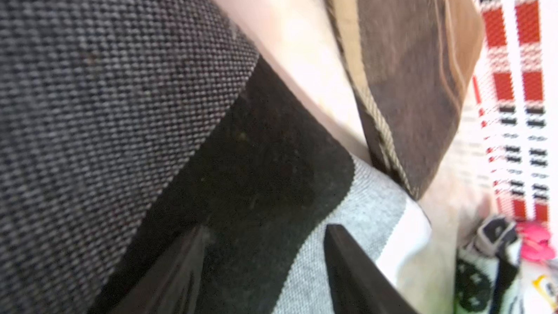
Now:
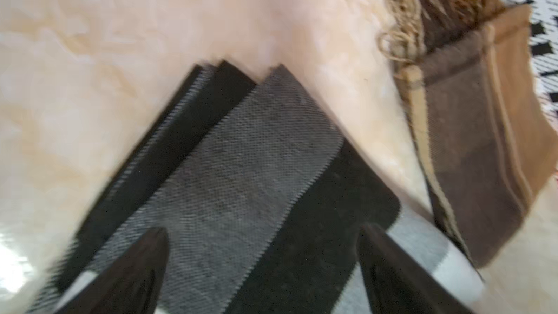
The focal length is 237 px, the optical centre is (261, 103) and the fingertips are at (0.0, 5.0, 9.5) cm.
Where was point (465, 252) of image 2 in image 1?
[404, 182]
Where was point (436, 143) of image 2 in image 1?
[370, 37]
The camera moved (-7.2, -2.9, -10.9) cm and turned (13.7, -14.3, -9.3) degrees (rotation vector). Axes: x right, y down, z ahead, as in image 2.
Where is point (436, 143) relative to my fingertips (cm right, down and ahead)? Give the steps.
In image 1: (370, 37)
Lens distortion: small, but non-square pixels can throw off triangulation
Depth ≈ 23.9 cm
Right of the camera ≈ 17.7 cm
Down from the camera ≈ 3.8 cm
Offset = (right, down, depth) − fingertips = (17.7, 3.8, 23.9) − (0.0, 5.0, 9.5) = (17.7, -1.2, 14.4) cm
Between the fingers? no
